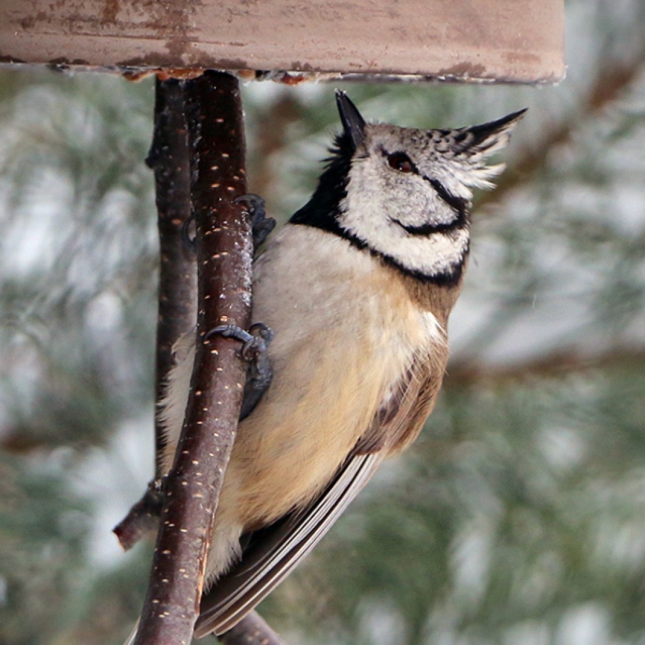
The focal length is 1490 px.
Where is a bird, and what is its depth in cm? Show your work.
Pixel: (340, 342)
Opposite edges: (212, 633), (436, 130)
Span in the image = √((436 - 212)² + (633 - 130)²) = 551 px
Real span ≈ 8.8 cm
Depth = focal length · real span / span in the image = 1490 · 8.8 / 551 = 23.8 cm
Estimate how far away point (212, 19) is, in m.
0.17
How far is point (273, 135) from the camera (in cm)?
27.6
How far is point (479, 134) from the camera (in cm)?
23.6
